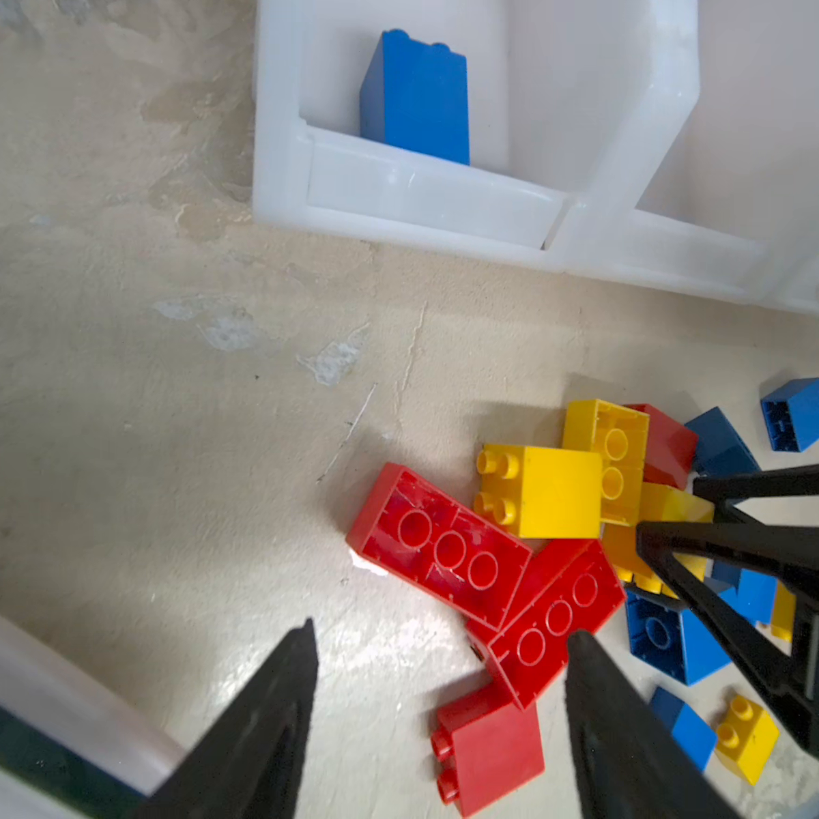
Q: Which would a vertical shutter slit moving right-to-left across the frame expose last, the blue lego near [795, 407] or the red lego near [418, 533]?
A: The red lego
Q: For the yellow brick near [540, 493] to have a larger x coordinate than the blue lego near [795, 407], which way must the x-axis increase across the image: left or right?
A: Left
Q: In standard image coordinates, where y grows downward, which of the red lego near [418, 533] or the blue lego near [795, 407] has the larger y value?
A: The red lego
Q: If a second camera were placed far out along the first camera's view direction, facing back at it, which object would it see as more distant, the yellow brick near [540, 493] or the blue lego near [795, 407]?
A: The yellow brick
